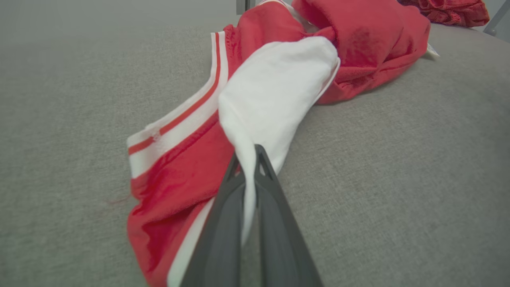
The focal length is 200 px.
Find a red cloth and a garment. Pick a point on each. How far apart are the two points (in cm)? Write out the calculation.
Red cloth: pixel (464, 13), depth ~ 34.3 cm
Garment: pixel (277, 85), depth ~ 12.1 cm
Gap across the image ~ 44.1 cm
Depth gap = 34.3 - 12.1 = 22.2 cm
Total distance = sqrt(gap across the image**2 + depth gap**2) = sqrt(44.1**2 + 22.2**2) = 49.4 cm
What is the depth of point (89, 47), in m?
0.23
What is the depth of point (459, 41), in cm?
30.7
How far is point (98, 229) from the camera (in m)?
0.10
